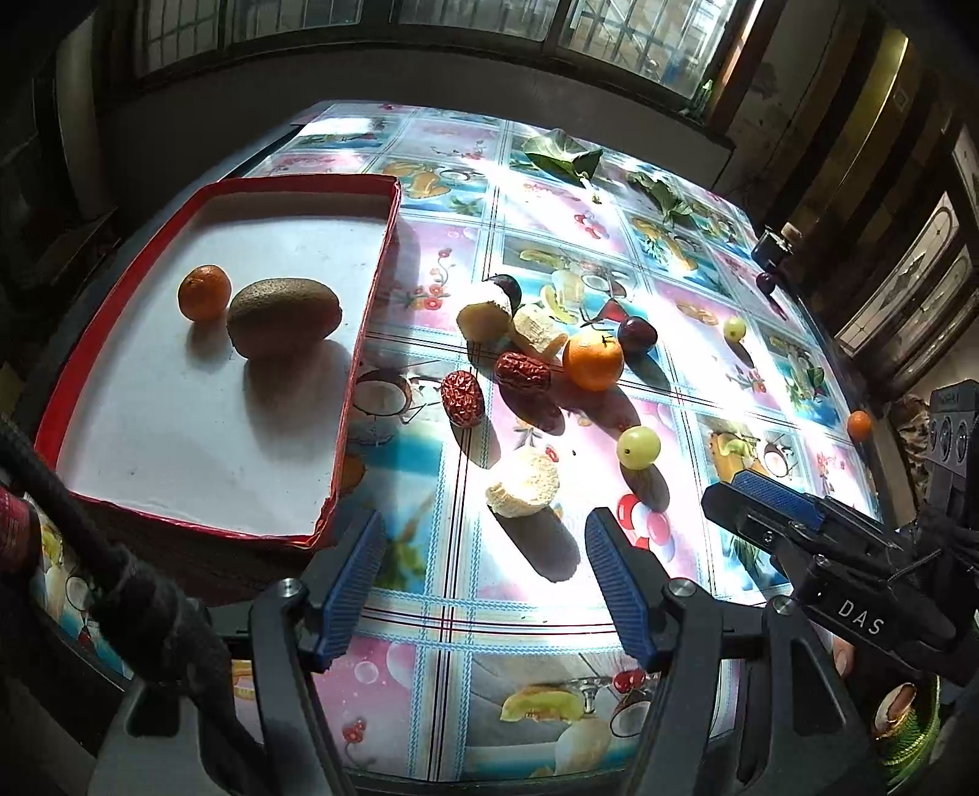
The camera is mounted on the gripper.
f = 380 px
Which half of a non-mirrored copy of this photo contains the red-rimmed white tray @ (171, 427), left or right?
A) left B) right
Answer: A) left
Is the pixel column number of the red-rimmed white tray @ (171, 427) lower than that of the image's centre column?
A) yes B) no
Answer: A) yes
If I push the kiwi @ (273, 316) from its left side, will it move toward the centre or away from the centre of the photo?
A) away from the centre B) toward the centre
Answer: B) toward the centre
Counting pixel columns from the left edge, does the orange @ (593, 360) sit in a lower-numbered column than the kiwi @ (273, 316)?
A) no B) yes
Answer: A) no
